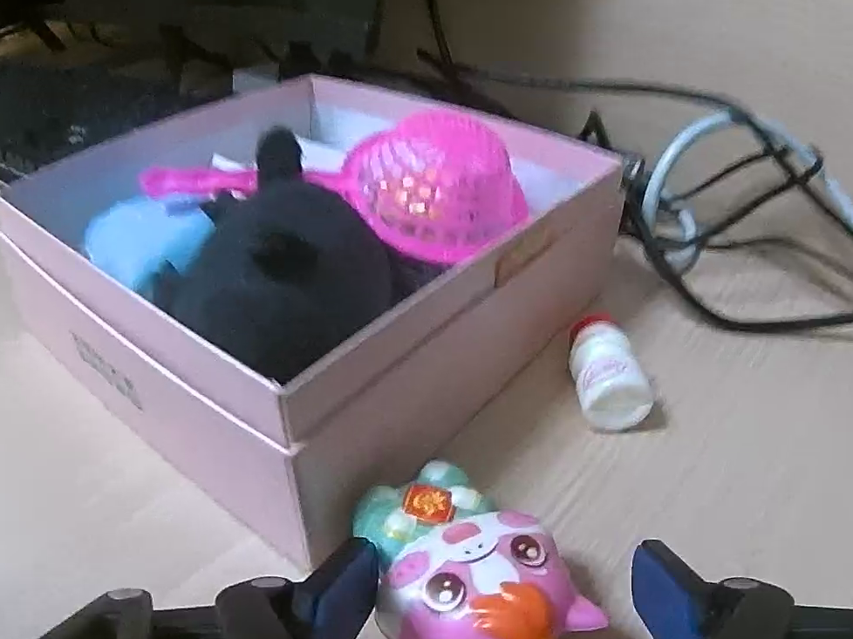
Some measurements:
Relative to the black keyboard near (21,118), how far left/right, up/down and forward/back is the pink toy near (481,599), using the camera's directions? Report lengths in inches. A rough figure will do. Positive means right and up and forward.
Answer: 14, -10, -9
Which way across the photo must the little white bottle near (612,386) be dragged so that it reaches the black keyboard near (21,118)? Answer right or left.
Answer: left
Which direction, right or left, gets the pale pink box near (287,457) over to the little white bottle near (612,386)?
Answer: right
When the pink toy near (481,599) is the comparison point, does the little white bottle near (612,386) sit farther from the camera or closer to it?
Answer: farther
The black keyboard near (21,118) doesn't move, so does the pale pink box near (287,457) have to travel farther from the camera or closer to the camera to get to it?
Answer: farther
In image coordinates, must the pink toy near (481,599) move up or down to reach the little white bottle near (612,386)?
Answer: up
Is the pink toy near (481,599) down or up from the pale pink box near (287,457), going by the image?
Answer: down
Hey, quick question: would the little white bottle near (612,386) be too wide for the gripper if the fingers open to 0.4 in?
Answer: yes
